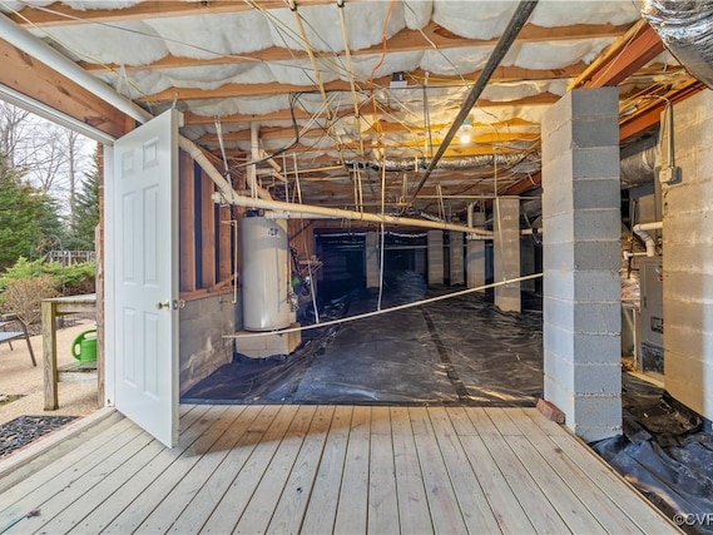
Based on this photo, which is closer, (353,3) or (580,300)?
(353,3)

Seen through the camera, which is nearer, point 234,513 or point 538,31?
point 234,513

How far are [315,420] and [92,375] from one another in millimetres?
2226

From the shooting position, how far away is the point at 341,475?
1562 millimetres

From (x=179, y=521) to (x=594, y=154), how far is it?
9.08 ft

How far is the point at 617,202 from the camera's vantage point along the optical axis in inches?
77.7

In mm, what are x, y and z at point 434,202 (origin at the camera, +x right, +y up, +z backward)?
(1606, 1356, -6881)

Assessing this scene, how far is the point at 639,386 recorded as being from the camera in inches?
110

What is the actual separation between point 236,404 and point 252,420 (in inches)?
12.0

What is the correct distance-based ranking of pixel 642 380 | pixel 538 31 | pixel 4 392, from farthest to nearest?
pixel 4 392, pixel 642 380, pixel 538 31

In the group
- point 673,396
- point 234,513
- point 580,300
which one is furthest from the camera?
point 673,396

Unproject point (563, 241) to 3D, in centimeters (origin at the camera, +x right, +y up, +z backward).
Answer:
(128, 16, -207)

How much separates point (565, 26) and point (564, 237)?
111 centimetres

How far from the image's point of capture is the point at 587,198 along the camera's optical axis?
198 cm

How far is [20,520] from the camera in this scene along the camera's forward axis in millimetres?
1288

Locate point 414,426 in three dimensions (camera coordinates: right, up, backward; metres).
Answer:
(0.35, -0.97, -2.02)

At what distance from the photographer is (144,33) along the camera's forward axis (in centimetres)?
164

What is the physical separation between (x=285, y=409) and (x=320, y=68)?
7.27 ft

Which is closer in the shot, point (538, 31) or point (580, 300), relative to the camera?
point (538, 31)

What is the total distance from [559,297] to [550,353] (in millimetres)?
393

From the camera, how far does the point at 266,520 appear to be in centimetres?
130

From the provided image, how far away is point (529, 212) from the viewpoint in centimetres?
582

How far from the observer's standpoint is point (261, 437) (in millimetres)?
1904
